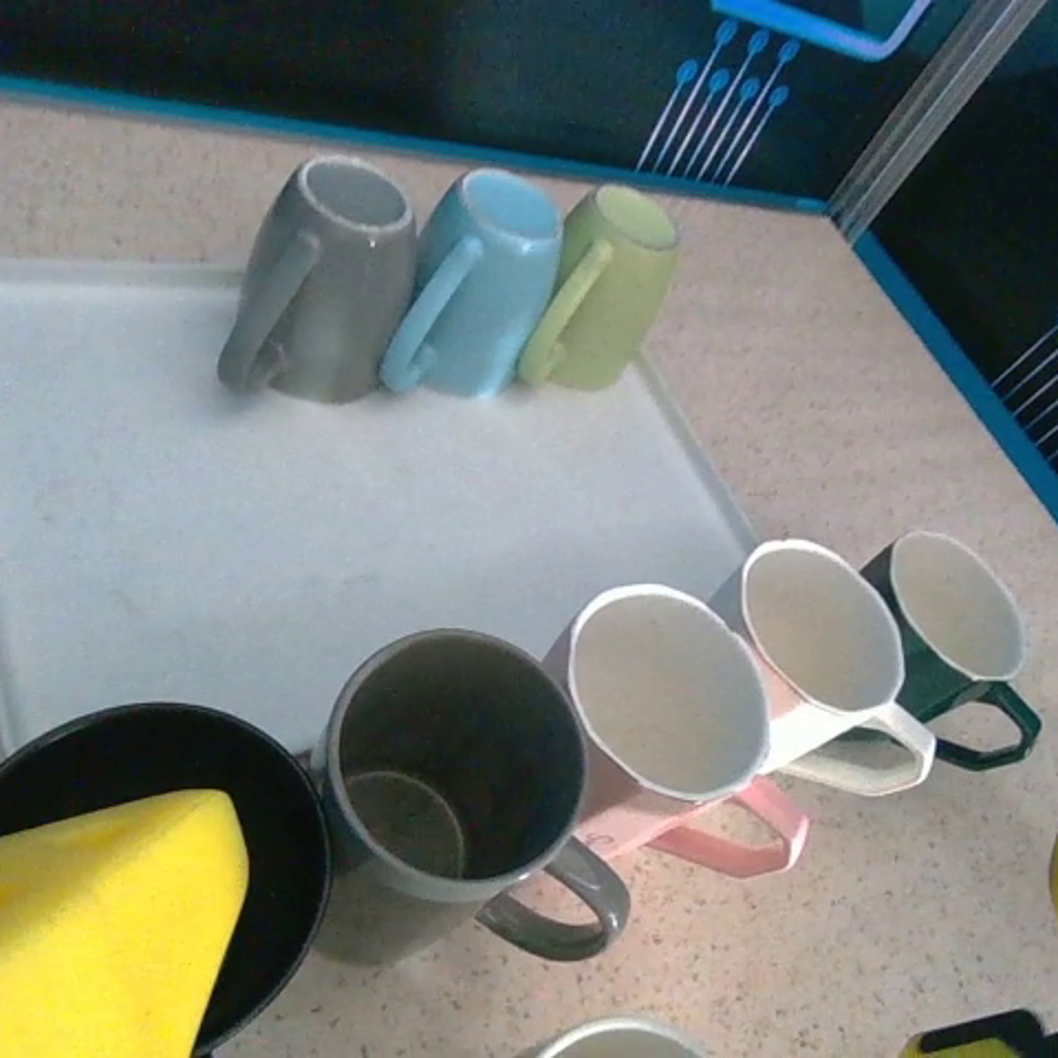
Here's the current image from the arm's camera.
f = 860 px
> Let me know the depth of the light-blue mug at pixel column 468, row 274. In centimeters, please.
43.0 centimeters.
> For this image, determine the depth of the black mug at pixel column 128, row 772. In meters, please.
0.244 meters.
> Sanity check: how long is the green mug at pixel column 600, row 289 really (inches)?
4.8 inches.
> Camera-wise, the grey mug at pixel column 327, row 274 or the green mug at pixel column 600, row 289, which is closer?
The grey mug.
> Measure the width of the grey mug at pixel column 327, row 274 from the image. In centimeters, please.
7.3 centimeters.
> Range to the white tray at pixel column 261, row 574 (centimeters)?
37.5 centimeters.
